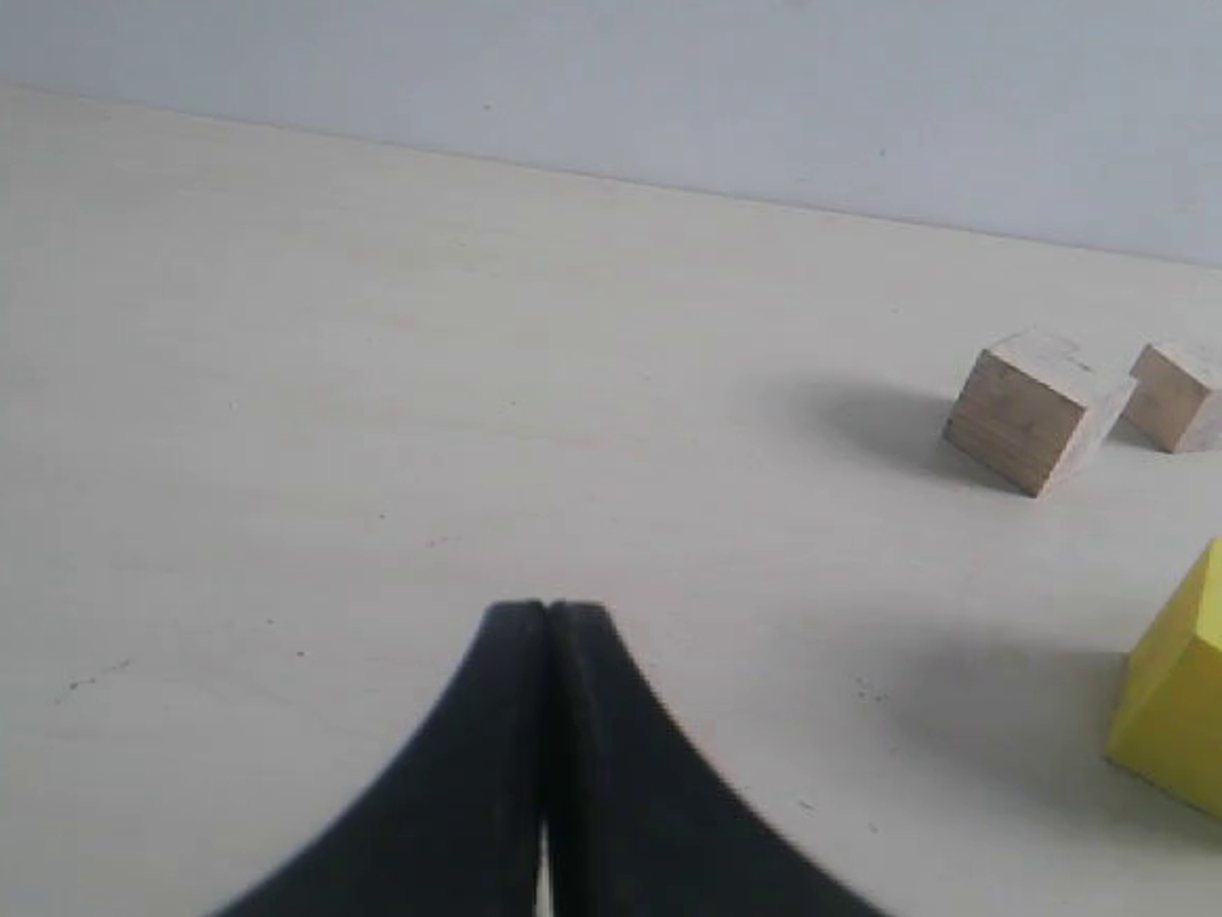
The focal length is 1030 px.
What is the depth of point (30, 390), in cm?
41.5
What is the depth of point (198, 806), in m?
0.284
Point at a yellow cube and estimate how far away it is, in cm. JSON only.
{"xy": [1168, 722], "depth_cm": 32.6}
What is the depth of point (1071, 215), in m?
0.682
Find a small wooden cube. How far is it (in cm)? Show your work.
Position in the image: (1033, 413)
Endpoints: (997, 472), (1073, 344)
Size in pixels = sqrt((1073 - 997)**2 + (472 - 344)**2) = 149 px
Physical size ~ 6.7 cm
Distance = focal length * physical size / size in pixels = 1030 * 6.7 / 149 = 46.3 cm
